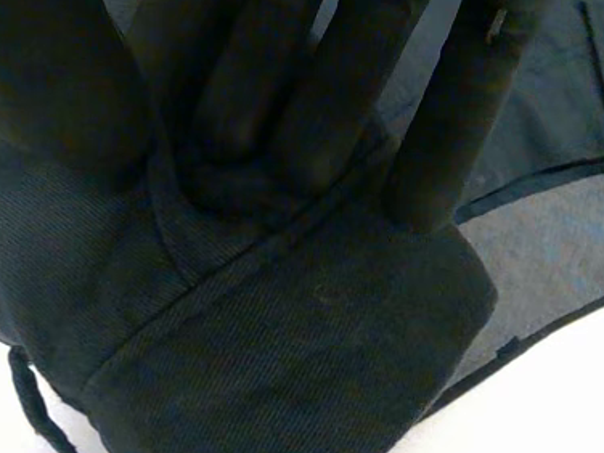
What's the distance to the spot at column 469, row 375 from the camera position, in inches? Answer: 8.0 inches
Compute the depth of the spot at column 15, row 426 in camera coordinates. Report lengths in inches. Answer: 7.2 inches
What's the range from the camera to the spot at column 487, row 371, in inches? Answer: 8.1 inches
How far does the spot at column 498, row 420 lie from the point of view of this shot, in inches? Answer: 8.1 inches
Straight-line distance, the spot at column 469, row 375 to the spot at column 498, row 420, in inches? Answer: 0.7 inches
